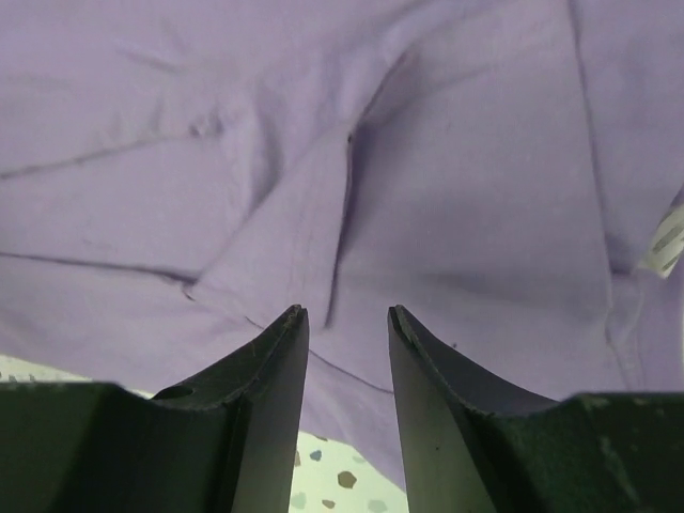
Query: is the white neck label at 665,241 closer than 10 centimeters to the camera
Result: no
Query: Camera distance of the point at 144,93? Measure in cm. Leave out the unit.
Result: 22.6
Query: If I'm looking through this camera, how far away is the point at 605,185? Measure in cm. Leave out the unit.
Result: 15.5
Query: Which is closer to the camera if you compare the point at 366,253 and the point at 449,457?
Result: point at 449,457
